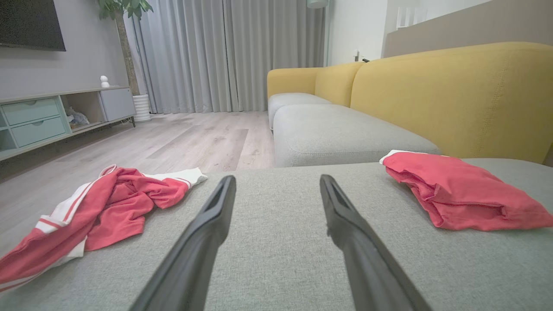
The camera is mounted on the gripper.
> What's the z-distance of pixel (286, 240) from the camera, in cm? Answer in JSON.
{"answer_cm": 25.6}
> What's the camera depth reading for pixel (367, 89), in cm? Answer in JSON.
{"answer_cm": 138.2}
> Does the camera see pixel (110, 51) from a shorter distance than pixel (412, 147)? Answer in JSON.
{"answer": false}
> Which is closer to the camera if you compare pixel (284, 280) and pixel (388, 167)? Answer in JSON.
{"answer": "pixel (284, 280)"}
> Find the distance between pixel (367, 89) and pixel (388, 167). Report lengths in cm. Answer in JSON.
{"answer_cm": 120.1}
> Give the depth of pixel (79, 299) relative to the camera. Report lengths in cm. Answer in JSON.
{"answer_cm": 19.5}
> How far off is pixel (284, 280) from pixel (412, 147), in cm? Answer in JSON.
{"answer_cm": 70.6}
